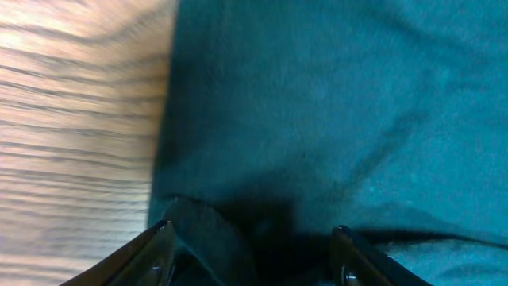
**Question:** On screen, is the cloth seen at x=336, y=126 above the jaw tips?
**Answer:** Yes.

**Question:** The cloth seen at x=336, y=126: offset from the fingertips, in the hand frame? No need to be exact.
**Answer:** Approximately 4 cm to the right, 3 cm up and 4 cm forward.

